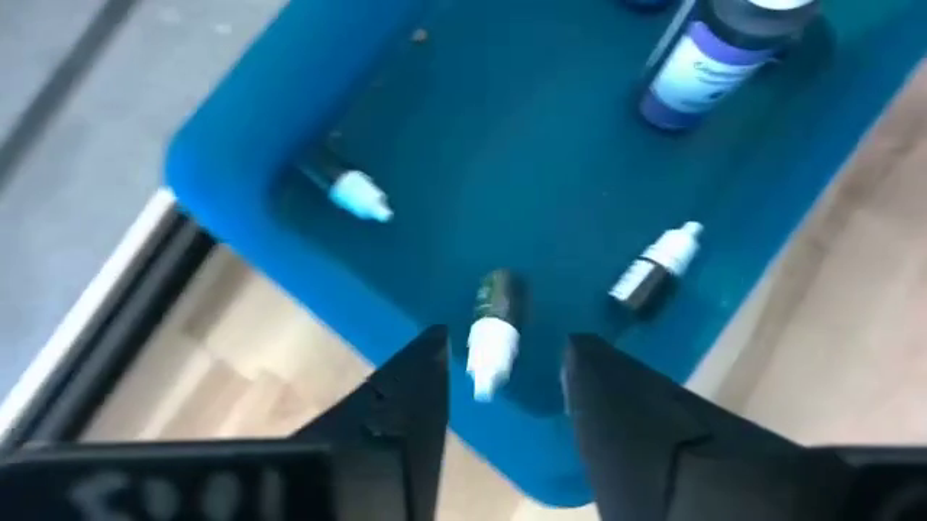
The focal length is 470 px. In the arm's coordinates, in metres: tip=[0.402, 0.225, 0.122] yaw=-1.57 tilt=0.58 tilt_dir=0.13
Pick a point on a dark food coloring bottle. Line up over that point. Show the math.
Dark food coloring bottle: pixel (493, 332)
Where the gripper would land: (510, 358)
Error right in the picture ≈ -0.007 m
Error up in the picture ≈ 0.011 m
Picture right, in the arm's axes = (cos(yaw), sin(yaw)) = (cos(-1.57), sin(-1.57)) = (0.001, -1.000)
Picture up, in the arm's axes = (-sin(yaw), cos(yaw)) = (1.000, 0.001)
Move = error right × picture right + error up × picture up = -0.007 × (0.001, -1.000) + 0.011 × (1.000, 0.001) = (0.011, 0.007) m
New position = tip + move = (0.402, 0.225) + (0.011, 0.007) = (0.413, 0.232) m
Distance to move = √(0.011² + 0.007²) = 0.013 m
Lined up before the move (within 0.02 m)? 0.013 < 0.02, so yes
